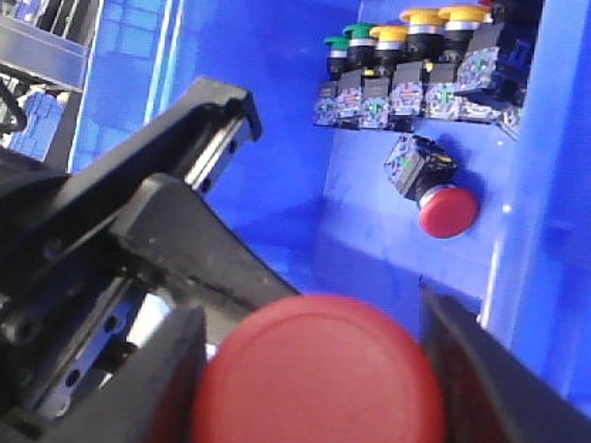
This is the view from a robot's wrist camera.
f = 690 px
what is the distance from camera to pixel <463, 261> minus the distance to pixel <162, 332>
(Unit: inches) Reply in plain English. The front-to-back separation from pixel <162, 332> back to pixel <463, 261> is 12.8 inches.
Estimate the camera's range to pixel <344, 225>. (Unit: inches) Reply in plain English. Pixel <344, 225> sits 22.2 inches from the camera.
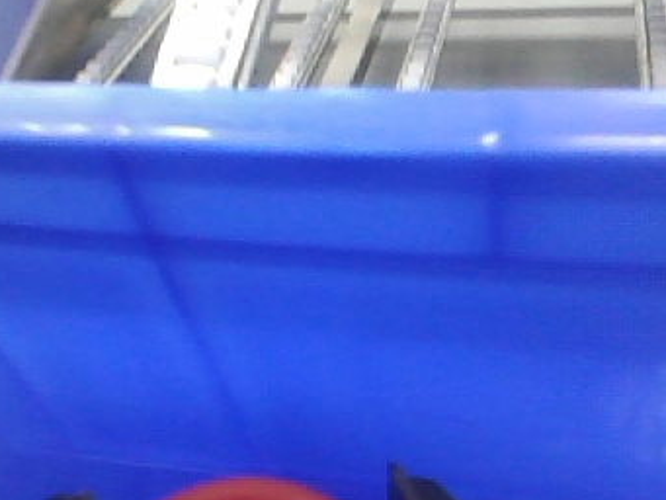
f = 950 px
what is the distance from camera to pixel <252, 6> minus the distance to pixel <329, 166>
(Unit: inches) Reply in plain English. The front-to-back separation from pixel <329, 166> back to pixel <252, 6> is 12.4 inches.
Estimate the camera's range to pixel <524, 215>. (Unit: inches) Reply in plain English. Pixel <524, 215> sits 6.2 inches from the camera.
